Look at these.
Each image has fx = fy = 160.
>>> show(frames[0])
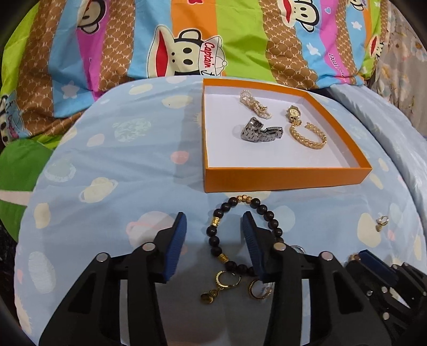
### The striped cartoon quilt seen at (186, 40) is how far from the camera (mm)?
325

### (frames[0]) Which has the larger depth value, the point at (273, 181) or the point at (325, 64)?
point at (325, 64)

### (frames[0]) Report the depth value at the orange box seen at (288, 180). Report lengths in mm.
133

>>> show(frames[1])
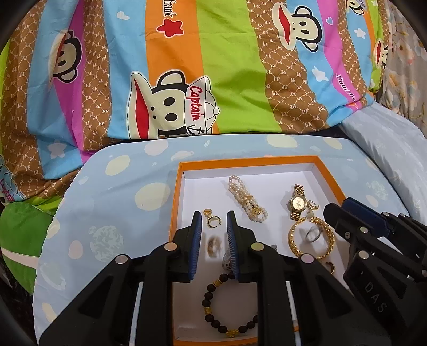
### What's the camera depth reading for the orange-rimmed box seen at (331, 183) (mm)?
184

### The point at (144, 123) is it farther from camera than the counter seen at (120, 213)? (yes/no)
Yes

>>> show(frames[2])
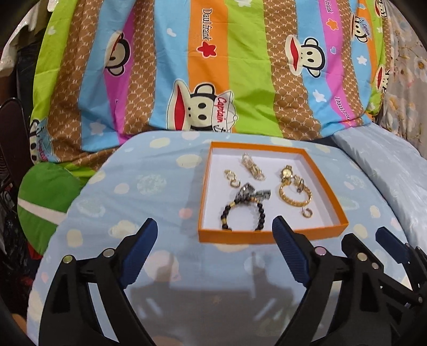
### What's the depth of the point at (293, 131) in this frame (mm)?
475

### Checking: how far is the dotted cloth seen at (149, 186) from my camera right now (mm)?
263

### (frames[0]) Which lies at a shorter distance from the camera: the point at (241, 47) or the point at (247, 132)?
point at (247, 132)

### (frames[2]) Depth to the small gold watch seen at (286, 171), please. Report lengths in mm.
284

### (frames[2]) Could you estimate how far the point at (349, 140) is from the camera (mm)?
381

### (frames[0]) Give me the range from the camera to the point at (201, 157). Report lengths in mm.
168

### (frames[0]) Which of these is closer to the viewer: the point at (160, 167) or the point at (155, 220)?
point at (155, 220)

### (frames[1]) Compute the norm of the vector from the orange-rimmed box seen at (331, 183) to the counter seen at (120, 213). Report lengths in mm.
289

